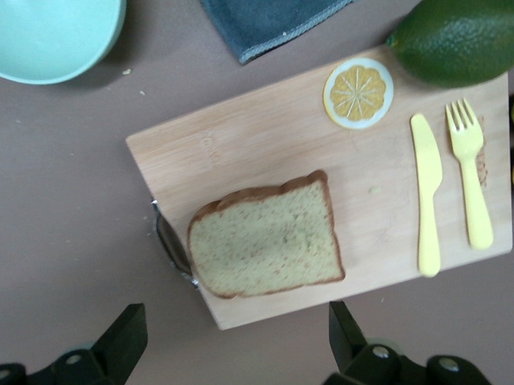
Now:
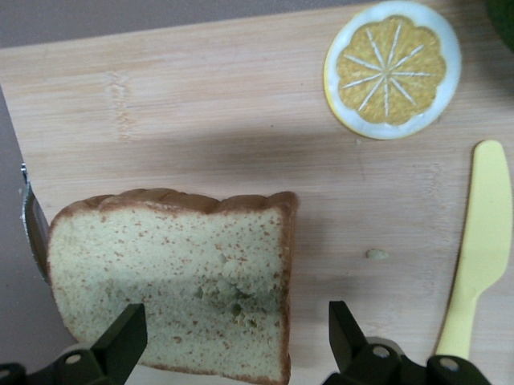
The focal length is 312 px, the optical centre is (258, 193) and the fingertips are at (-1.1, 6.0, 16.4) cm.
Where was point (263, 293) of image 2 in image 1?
[320, 229]
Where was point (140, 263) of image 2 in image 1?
[247, 234]
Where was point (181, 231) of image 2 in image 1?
[267, 208]
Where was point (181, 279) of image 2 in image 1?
[273, 235]
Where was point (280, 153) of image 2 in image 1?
[309, 150]
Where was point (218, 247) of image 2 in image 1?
[290, 211]
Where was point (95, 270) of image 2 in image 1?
[220, 247]
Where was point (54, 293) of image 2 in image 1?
[197, 269]
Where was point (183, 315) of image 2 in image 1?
[277, 256]
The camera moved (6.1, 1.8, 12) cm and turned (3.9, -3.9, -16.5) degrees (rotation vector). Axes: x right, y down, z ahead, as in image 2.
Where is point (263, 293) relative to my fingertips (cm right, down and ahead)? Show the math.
Match in image 1: (320, 229)
Lens distortion: small
Corrected for the turn = (320, 229) rotated by (-3.9, 3.9, 16.5) degrees = (327, 271)
Disparity in x = 327 - 263 = 64 px
Pixels from centre = 327 - 258 = 69 px
Depth = (focal length · move right - pixels from centre · move ahead) / disparity = (312 · 6.1 - 69 · 12) / 64 = (1903.2 - 828) / 64 = 1075.2 / 64 = 16.8 cm
Right of the camera = (x - centre x) · depth / focal length = (263 - 258) · 16.8 / 312 = 0.3 cm
Down from the camera = (y - centre y) · depth / focal length = (293 - 193) · 16.8 / 312 = 5.4 cm
Offset = (right, down, depth) - fingertips = (0.3, 5.4, 16.8) - (-1.1, 6.0, 16.4) = (1.4, -0.6, 0.4) cm
If I closed now, would that point be between the fingertips? yes
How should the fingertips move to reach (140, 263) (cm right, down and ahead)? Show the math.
Match in image 1: (247, 234)
Lens distortion: small
Corrected for the turn = (247, 234) rotated by (-3.9, 3.9, 16.5) degrees = (254, 254)
Disparity in x = 254 - 140 = 114 px
Pixels from centre = 254 - 258 = -4 px
Depth = (focal length · move right - pixels from centre · move ahead) / disparity = (312 · 6.1 - (-4) · 12) / 114 = (1903.2 - (-48)) / 114 = 1951.2 / 114 = 17.1 cm
Right of the camera = (x - centre x) · depth / focal length = (140 - 258) · 17.1 / 312 = -6.5 cm
Down from the camera = (y - centre y) · depth / focal length = (263 - 193) · 17.1 / 312 = 3.8 cm
Offset = (right, down, depth) - fingertips = (-6.5, 3.8, 17.1) - (-1.1, 6.0, 16.4) = (-5.4, -2.2, 0.7) cm
If I closed now, would that point be between the fingertips? no
